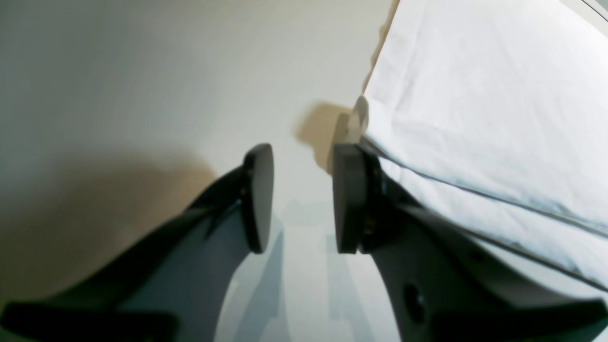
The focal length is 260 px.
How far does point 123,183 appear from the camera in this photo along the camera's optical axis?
0.541 feet

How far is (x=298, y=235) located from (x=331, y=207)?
0.03 metres

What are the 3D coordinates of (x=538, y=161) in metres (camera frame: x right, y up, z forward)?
(0.185, 0.010, 0.206)

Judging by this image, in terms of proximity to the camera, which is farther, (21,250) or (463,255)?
(21,250)

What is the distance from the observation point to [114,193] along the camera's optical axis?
0.531 feet

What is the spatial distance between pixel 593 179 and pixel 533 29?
184mm

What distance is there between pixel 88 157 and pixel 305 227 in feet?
0.49

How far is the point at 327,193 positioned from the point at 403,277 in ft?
0.33

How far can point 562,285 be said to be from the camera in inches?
6.60

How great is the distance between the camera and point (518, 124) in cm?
22.2

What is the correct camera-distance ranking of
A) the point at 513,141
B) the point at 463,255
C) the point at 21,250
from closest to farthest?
the point at 463,255
the point at 21,250
the point at 513,141

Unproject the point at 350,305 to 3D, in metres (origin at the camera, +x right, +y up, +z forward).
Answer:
(0.024, -0.074, 0.146)

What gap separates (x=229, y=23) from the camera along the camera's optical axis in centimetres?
23.2

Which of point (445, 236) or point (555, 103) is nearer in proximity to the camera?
point (445, 236)

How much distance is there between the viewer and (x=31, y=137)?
170 millimetres

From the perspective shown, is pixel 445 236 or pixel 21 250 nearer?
pixel 445 236

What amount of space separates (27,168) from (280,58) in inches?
7.62

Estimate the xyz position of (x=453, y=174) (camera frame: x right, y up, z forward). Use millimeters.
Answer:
(107, 0, 190)

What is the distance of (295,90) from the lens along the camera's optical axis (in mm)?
211

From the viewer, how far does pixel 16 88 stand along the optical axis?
18.1 cm

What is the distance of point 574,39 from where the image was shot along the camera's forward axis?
0.941 feet

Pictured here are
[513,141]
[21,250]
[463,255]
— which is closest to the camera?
[463,255]

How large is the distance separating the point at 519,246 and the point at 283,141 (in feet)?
0.58
